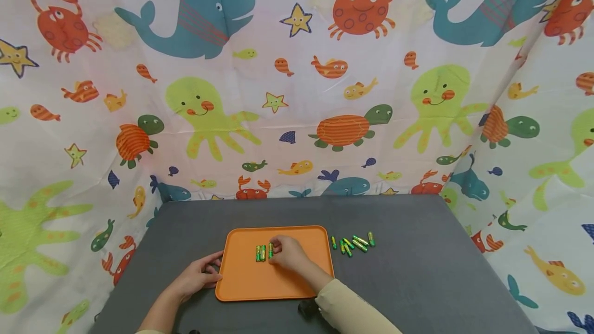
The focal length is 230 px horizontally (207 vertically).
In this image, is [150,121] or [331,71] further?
[150,121]

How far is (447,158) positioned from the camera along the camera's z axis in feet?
2.338

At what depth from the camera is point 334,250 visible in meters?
0.653

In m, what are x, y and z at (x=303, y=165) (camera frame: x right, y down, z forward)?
(0.024, -0.006, 0.726)

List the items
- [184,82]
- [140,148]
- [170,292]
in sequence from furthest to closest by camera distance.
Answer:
[140,148] → [184,82] → [170,292]

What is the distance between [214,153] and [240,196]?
0.227 metres

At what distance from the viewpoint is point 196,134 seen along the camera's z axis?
0.643 metres

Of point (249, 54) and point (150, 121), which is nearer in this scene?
point (249, 54)

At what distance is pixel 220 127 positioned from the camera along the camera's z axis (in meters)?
0.632

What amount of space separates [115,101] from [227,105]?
28.7 cm

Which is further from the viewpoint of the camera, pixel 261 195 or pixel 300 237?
pixel 261 195

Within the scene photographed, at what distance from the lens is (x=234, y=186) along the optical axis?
801mm

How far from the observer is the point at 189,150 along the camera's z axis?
688 millimetres

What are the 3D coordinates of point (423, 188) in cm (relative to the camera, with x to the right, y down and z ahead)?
(45.8, 8.4, 80.5)

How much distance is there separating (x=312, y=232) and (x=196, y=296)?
0.359 metres

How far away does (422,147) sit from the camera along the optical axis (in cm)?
67.1

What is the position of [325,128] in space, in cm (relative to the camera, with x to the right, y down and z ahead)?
(8.3, -12.1, 63.5)

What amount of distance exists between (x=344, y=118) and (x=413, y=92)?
0.182 metres

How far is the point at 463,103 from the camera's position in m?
0.589

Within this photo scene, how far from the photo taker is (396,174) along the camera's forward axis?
0.765 metres

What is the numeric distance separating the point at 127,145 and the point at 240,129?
1.079 feet

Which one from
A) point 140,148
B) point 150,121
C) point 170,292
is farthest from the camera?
point 140,148

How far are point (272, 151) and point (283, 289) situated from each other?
41.8 centimetres
